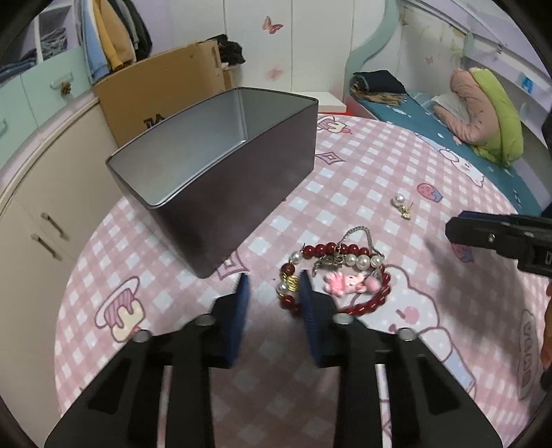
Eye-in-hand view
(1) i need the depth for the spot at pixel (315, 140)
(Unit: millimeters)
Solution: approximately 166 mm
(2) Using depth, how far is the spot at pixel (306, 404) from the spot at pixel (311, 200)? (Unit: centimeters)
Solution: approximately 14.4 cm
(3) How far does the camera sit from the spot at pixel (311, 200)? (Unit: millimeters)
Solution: approximately 169 mm
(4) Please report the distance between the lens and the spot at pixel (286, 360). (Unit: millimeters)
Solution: approximately 100 mm
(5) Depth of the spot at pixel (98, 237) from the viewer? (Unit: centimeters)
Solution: approximately 15.8 cm
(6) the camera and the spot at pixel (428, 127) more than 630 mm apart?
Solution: yes
